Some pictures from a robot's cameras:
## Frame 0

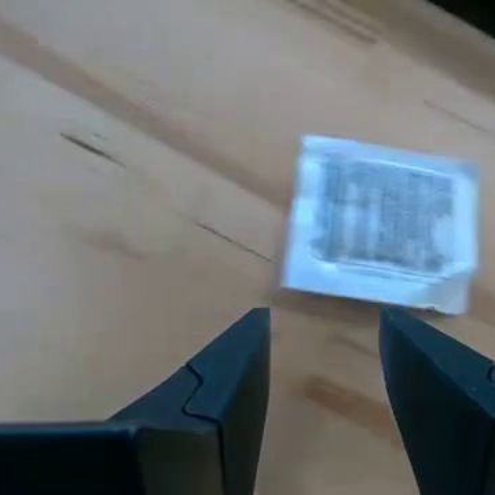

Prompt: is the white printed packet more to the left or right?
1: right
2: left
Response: 1

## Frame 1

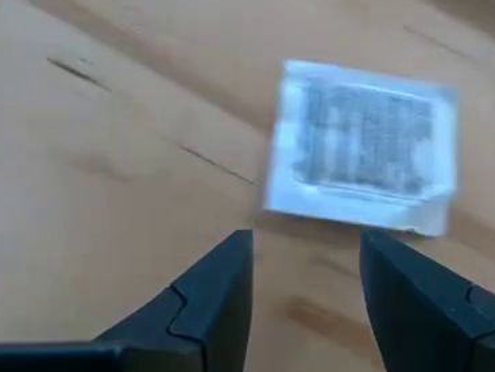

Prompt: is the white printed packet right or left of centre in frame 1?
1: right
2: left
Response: 1

